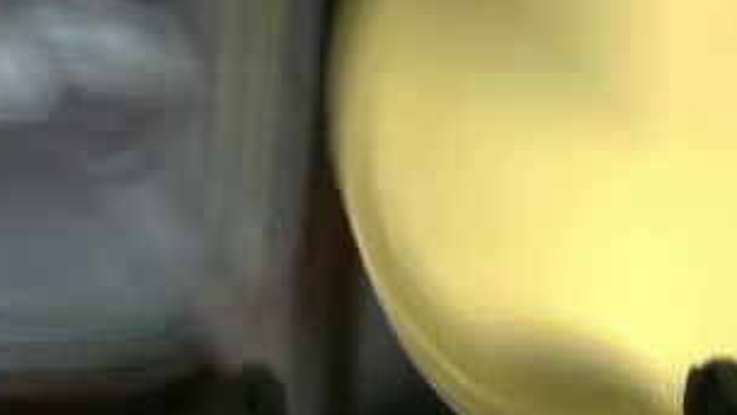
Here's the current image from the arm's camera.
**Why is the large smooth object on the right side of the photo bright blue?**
It isn't blue; the large smooth object on the right is yellow.

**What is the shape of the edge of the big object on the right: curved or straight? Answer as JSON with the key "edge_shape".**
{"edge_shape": "curved"}

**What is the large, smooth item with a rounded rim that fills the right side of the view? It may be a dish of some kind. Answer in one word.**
Plate

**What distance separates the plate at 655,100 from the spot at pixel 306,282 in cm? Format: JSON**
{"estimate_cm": 10.8}

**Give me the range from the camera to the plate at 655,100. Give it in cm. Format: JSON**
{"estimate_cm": 21.2}

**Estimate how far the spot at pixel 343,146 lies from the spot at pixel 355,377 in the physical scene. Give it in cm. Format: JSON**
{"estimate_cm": 6.1}

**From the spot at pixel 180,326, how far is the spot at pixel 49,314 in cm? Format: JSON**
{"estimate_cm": 3.1}

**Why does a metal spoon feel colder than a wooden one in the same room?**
Metal conducts heat away from your hand faster than wood does, so it feels colder even at the same temperature.

